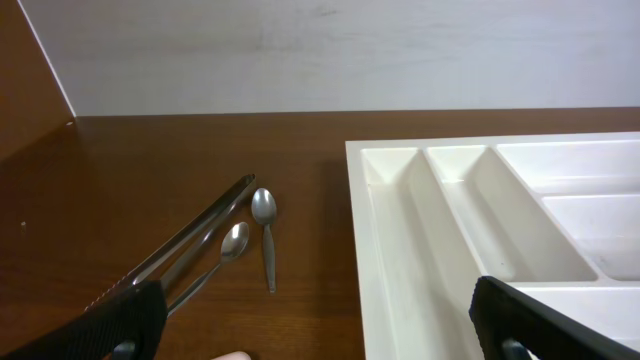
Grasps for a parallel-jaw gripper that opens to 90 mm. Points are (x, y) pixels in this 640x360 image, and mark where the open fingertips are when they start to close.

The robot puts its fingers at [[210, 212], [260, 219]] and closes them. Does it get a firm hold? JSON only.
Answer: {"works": false, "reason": "finger_hits_object"}

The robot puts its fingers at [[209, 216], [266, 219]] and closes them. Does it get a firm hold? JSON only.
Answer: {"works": false, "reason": "slips"}

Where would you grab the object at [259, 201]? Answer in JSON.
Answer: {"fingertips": [[244, 217], [285, 208]]}

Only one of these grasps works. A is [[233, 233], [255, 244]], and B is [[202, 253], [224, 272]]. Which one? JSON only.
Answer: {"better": "A", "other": "misses"}

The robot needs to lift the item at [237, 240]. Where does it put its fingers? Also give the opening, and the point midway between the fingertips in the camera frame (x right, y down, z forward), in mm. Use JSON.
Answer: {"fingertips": [[221, 230], [257, 257]], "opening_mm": 61, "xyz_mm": [-86, 65, 337]}

